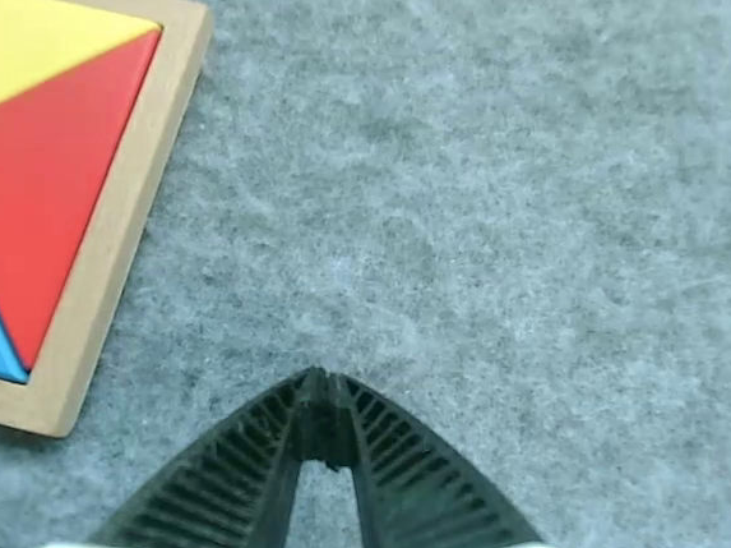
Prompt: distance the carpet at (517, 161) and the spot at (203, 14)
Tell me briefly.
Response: roughly 0.097 m

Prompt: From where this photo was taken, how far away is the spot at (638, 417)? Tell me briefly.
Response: Its depth is about 0.146 m.

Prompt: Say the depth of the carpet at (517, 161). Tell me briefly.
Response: The depth is 0.162 m.

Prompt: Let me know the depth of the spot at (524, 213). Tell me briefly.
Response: I'd say 0.158 m.

